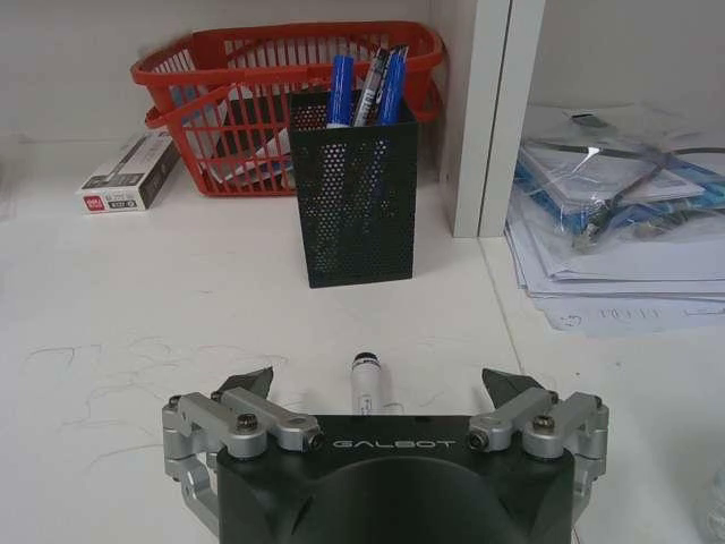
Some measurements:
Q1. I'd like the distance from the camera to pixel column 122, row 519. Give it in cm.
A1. 19.0 centimeters

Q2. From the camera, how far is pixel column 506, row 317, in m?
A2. 0.274 meters

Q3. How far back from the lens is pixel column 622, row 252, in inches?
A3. 11.7 inches

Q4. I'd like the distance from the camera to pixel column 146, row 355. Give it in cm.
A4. 26.4 centimeters

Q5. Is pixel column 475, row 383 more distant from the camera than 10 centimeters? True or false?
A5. true

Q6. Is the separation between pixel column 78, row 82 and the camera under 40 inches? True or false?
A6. true

